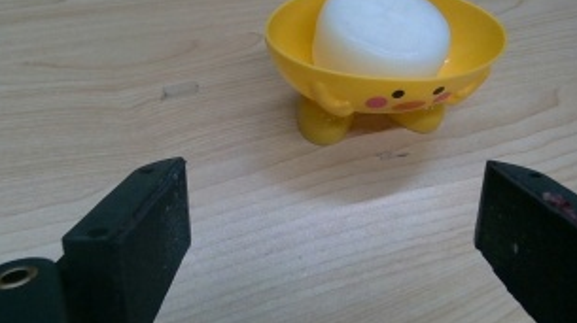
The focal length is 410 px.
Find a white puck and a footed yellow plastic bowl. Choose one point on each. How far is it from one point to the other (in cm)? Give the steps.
White puck: at (381, 27), depth ≈ 18.9 cm
Footed yellow plastic bowl: at (341, 87), depth ≈ 18.5 cm
Gap in the image plane ≈ 3.4 cm
Depth gap = 18.9 − 18.5 = 0.4 cm
Straight-line distance = √(gap in the image plane² + depth gap²) = √(3.4² + 0.4²) = 3.4 cm
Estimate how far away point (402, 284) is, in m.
0.187
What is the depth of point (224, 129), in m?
0.224
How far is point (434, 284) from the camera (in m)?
0.189
